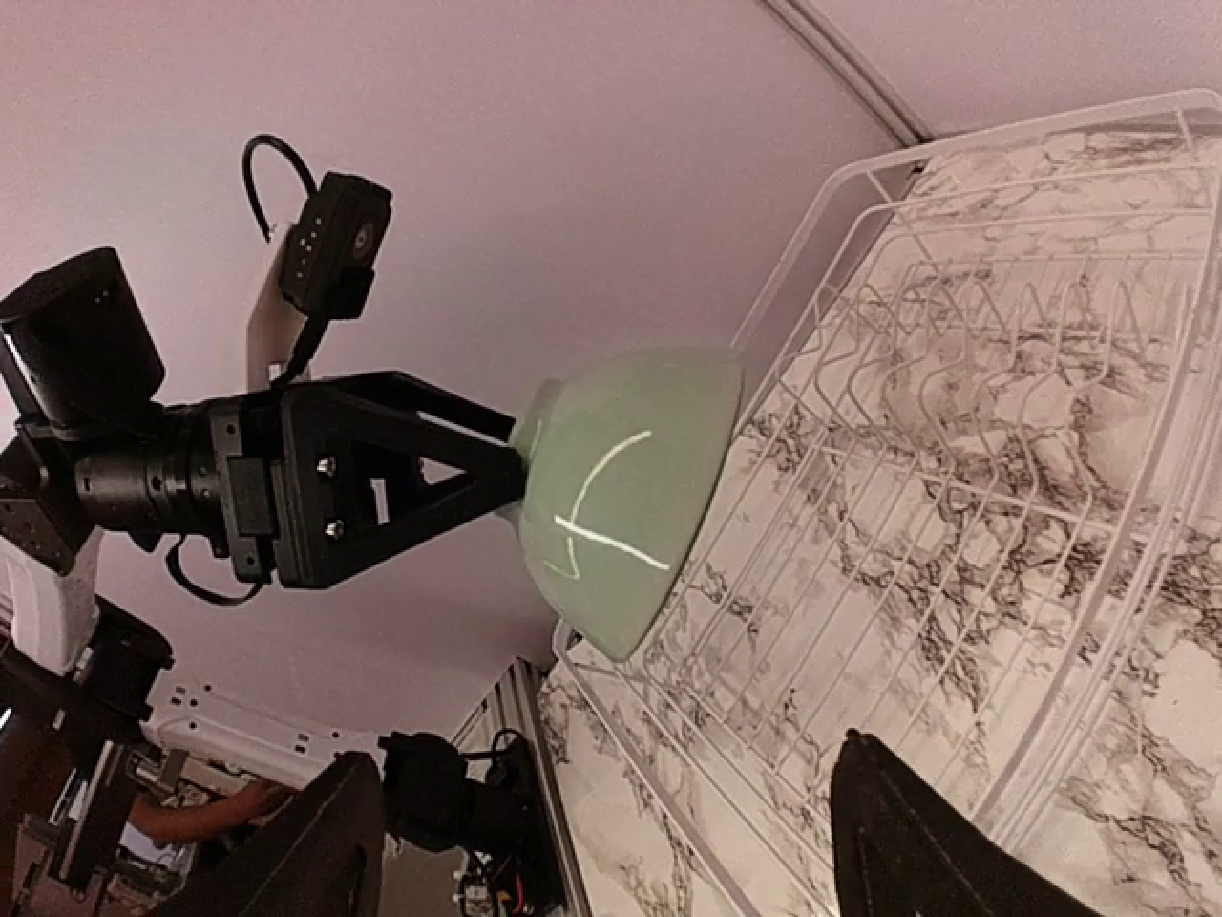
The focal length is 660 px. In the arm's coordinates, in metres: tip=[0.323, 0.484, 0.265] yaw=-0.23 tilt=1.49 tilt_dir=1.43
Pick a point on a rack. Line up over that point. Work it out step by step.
Rack: at (974, 453)
Spot straight below the gripper: (1064, 897)
Error right in the picture ≈ 0.071 m (measured in the arm's xy plane; from this camera angle, the point appears left of the landing spot)
Error up in the picture ≈ 0.249 m
Picture right, in the arm's axes = (cos(yaw), sin(yaw)) = (cos(-0.23), sin(-0.23)) = (0.974, -0.228)
Picture up, in the arm's axes = (-sin(yaw), cos(yaw)) = (0.228, 0.974)
Move = error right × picture right + error up × picture up = 0.071 × (0.974, -0.228) + 0.249 × (0.228, 0.974) = (0.126, 0.226) m
New position = tip + move = (0.323, 0.484) + (0.126, 0.226) = (0.449, 0.710) m
Distance to move = √(0.126² + 0.226²) = 0.259 m
Already lined up (within 0.02 m)? 0.259 ≥ 0.02, so no
